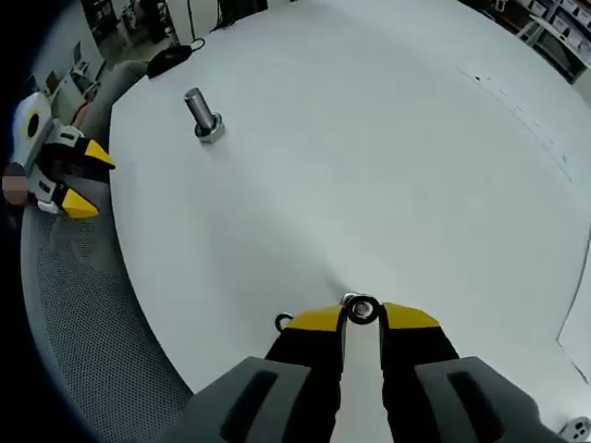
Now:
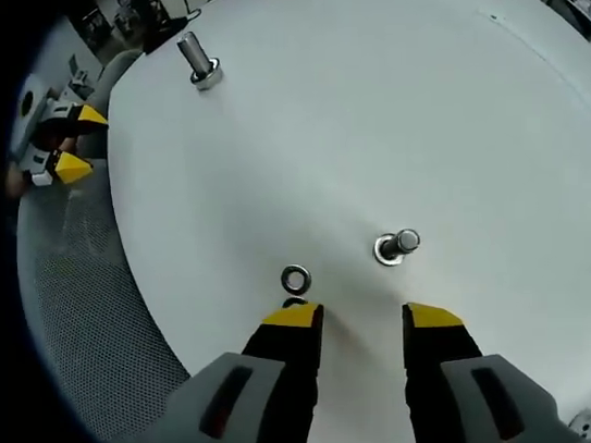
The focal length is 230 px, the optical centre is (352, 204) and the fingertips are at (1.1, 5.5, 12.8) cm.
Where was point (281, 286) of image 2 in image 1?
[274, 327]
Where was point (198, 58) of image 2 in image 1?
[203, 114]
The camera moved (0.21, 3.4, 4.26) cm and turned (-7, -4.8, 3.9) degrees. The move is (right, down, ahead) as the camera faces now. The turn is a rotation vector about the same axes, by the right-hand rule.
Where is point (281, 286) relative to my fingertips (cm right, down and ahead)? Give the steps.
Same point in image 1: (274, 327)
Lens distortion: too large to triangulate
Estimated depth ~ 13.8 cm
Right of the camera ~ -4.6 cm
Down from the camera ~ 5.3 cm
From the fingertips = (right, down, depth) - fingertips = (-4.6, 5.3, 13.8) - (1.1, 5.5, 12.8) = (-5.7, -0.2, 1.0) cm
Is that point where the fingertips would close? no
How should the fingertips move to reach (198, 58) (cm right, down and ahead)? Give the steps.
Same point in image 1: (203, 114)
Lens distortion: too large to triangulate
Estimated depth ~ 15.1 cm
Right of the camera ~ -14.9 cm
Down from the camera ~ -14.3 cm
From the fingertips = (right, down, depth) - fingertips = (-14.9, -14.3, 15.1) - (1.1, 5.5, 12.8) = (-16.0, -19.8, 2.3) cm
Is that point where the fingertips would close? no
